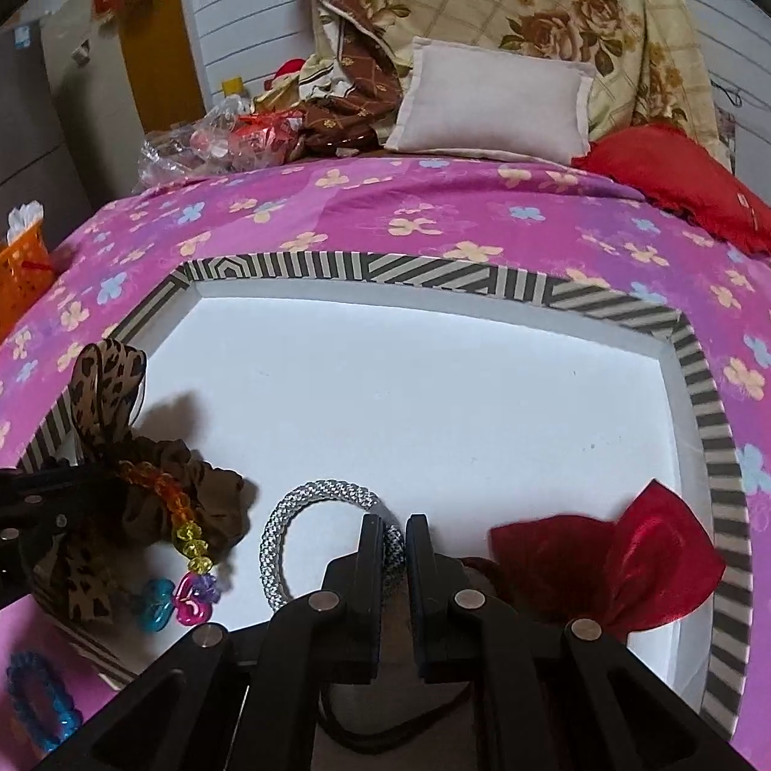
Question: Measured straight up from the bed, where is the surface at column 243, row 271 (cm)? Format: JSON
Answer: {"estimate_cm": 2.3}

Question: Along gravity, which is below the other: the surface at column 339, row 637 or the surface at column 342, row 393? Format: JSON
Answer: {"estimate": "surface at column 342, row 393"}

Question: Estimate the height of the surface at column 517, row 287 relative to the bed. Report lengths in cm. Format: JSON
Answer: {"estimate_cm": 2.7}

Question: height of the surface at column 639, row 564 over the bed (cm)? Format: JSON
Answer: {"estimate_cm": 2.4}

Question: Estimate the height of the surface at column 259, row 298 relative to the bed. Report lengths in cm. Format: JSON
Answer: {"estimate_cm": 0.0}

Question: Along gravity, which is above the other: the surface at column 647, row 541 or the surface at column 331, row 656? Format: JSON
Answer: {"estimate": "surface at column 331, row 656"}

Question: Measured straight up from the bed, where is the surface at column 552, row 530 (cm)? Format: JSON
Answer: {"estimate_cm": 1.7}

